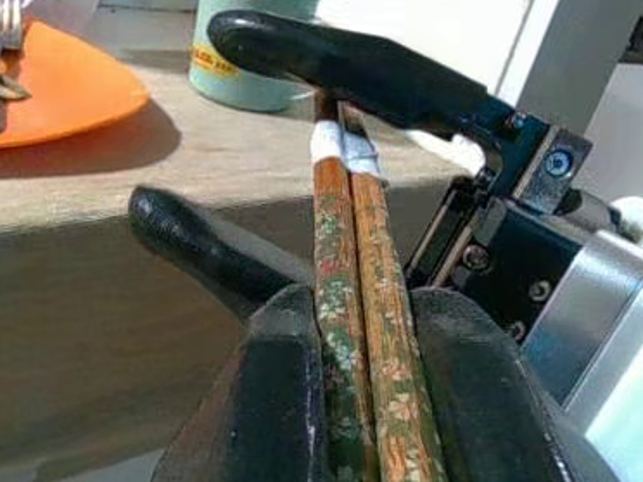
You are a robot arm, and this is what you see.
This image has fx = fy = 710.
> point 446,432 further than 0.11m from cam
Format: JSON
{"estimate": false}
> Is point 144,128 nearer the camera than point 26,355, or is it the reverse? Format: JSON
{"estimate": "point 26,355"}
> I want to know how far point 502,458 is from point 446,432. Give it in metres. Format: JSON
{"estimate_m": 0.006}
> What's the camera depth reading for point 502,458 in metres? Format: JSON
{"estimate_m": 0.061}
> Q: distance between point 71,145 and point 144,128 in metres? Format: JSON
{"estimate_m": 0.055}
